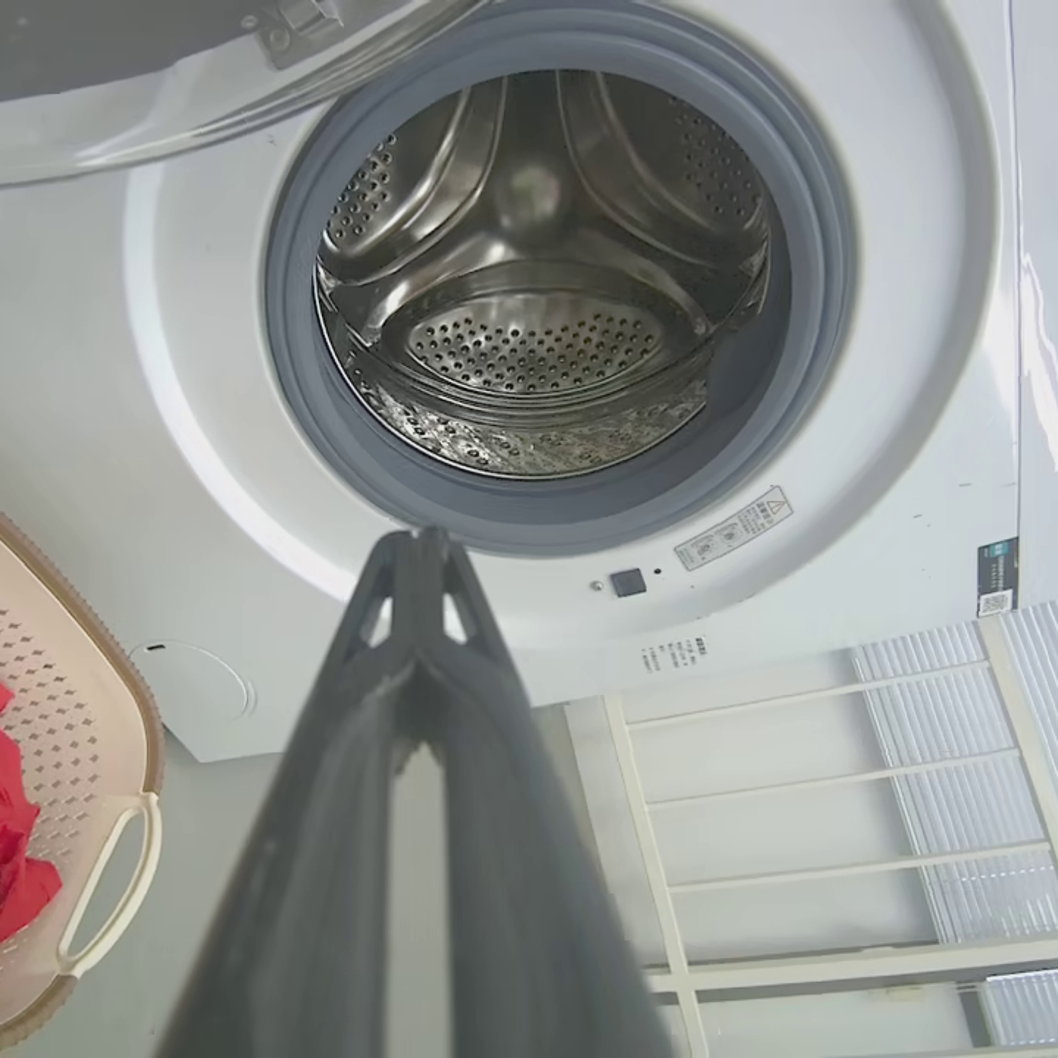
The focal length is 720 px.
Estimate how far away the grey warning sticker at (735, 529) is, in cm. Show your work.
Physical size ~ 8.3 cm
Edge pixels: (683, 562), (787, 498)
Size in pixels = sqrt((787 - 683)**2 + (562 - 498)**2) = 122 px
Depth = focal length * physical size / size in pixels = 720 * 8.3 / 122 = 49.0 cm
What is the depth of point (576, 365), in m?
0.82
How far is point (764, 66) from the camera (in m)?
0.35
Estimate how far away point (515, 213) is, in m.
0.76
